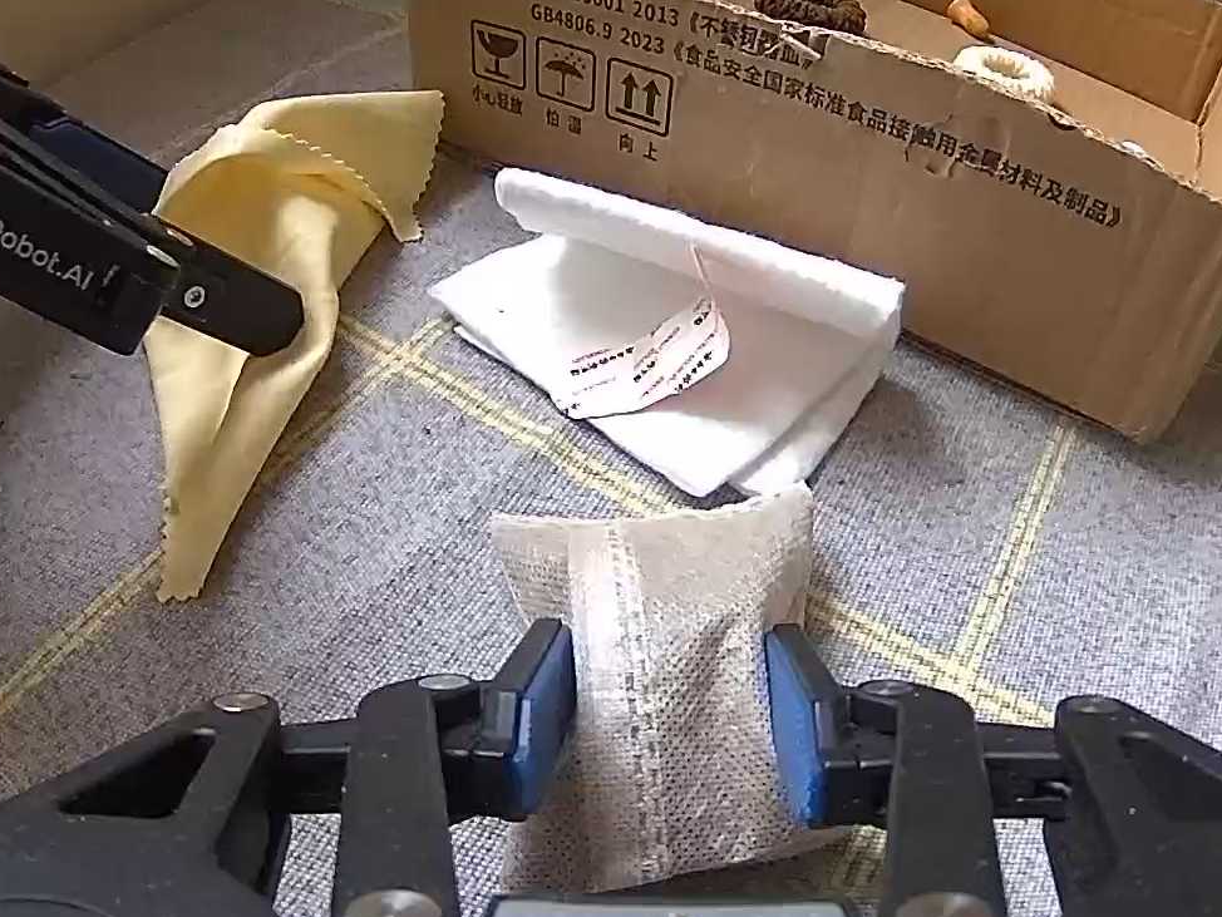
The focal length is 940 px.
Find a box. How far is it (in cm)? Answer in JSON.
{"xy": [829, 134], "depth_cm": 22.0}
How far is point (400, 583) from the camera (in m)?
0.185
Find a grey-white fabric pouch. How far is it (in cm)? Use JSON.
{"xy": [679, 674], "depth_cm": 13.9}
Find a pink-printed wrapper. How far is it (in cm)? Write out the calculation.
Position in the image: (654, 360)
Opposite edges: (561, 410), (725, 323)
Span in the image = √((725 - 561)² + (410 - 323)²) = 186 px
Real span ≈ 4.4 cm
Depth = focal length · real span / span in the image = 940 · 4.4 / 186 = 22.2 cm
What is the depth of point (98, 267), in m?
0.141
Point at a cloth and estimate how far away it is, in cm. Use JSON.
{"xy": [290, 222], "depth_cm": 22.4}
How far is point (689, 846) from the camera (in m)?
0.128
